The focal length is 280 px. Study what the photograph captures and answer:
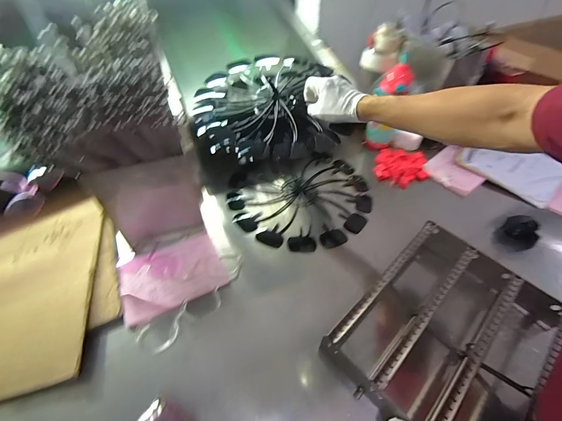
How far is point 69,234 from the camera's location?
20.85 inches

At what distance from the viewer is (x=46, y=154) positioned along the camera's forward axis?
12.42 inches

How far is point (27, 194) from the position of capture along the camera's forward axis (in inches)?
19.40

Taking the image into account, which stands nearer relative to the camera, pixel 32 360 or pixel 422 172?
pixel 32 360

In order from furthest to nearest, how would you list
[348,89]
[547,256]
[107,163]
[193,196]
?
[547,256], [193,196], [348,89], [107,163]

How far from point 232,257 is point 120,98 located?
0.327 metres

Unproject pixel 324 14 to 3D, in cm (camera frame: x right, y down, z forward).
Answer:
(12.8, -58.3, 84.6)

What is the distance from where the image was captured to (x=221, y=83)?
66.1 cm

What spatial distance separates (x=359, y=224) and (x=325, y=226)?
7.9 cm

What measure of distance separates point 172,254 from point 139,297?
0.094 meters

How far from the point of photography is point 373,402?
0.389 m

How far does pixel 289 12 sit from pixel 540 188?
30.64 inches

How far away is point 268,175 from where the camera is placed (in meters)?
0.694

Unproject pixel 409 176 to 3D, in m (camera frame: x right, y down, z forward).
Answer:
(0.312, -0.081, 0.685)

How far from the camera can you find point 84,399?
0.386 m

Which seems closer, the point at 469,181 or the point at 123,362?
the point at 123,362

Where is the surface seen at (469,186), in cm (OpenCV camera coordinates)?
(44.9, -5.7, 67.0)

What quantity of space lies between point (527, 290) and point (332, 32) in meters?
0.847

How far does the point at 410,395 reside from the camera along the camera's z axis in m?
0.578

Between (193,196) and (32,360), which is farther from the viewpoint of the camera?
(193,196)

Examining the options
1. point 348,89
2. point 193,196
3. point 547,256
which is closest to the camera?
point 348,89

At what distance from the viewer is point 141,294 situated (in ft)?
1.545

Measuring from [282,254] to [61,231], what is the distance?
42.7 cm
